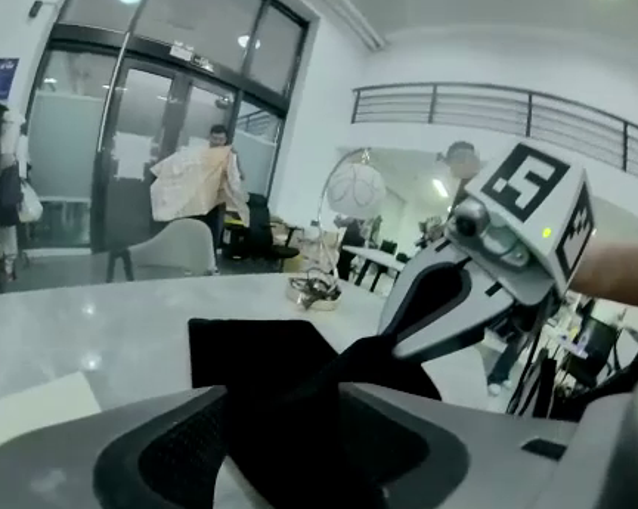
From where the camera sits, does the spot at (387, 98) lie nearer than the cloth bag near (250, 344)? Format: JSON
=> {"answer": false}
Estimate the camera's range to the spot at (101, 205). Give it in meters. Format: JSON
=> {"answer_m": 1.903}
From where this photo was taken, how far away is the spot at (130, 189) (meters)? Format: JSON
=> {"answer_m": 2.136}
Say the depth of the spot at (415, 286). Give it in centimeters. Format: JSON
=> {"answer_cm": 18.6}
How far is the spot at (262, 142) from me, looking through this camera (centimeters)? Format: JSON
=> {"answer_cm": 338.4}
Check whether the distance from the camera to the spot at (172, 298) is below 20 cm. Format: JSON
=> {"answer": false}
